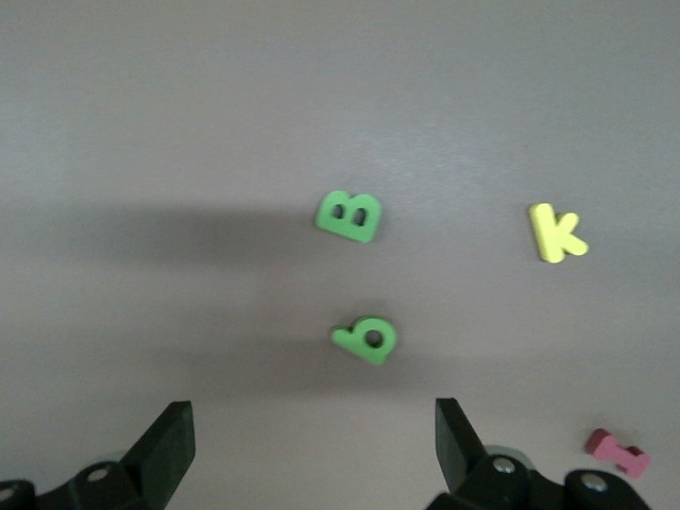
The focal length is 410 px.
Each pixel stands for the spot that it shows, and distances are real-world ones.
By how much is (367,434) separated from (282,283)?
10.2 cm

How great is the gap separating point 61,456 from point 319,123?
244 mm

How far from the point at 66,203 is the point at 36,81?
6.4cm

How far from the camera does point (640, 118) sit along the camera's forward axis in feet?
0.715

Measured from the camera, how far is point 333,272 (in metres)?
0.228

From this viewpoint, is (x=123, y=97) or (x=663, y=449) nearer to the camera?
(x=123, y=97)

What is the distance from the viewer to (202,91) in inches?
8.44

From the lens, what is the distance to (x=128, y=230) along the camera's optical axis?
0.224 meters

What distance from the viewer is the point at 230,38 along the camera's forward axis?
21.1cm

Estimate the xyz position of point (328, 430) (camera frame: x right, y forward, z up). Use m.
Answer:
(-0.008, 0.240, -0.102)

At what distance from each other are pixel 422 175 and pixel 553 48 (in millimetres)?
94

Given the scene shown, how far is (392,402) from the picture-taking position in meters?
0.238

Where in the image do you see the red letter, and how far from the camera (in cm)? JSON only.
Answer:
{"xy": [617, 454], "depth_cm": 23.6}

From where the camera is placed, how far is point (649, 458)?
24.4 centimetres

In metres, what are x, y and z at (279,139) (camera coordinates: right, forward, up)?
(-0.033, 0.218, 0.062)

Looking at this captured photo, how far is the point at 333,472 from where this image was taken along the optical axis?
243mm

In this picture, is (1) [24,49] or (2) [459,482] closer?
(2) [459,482]

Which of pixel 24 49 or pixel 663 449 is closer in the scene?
pixel 24 49
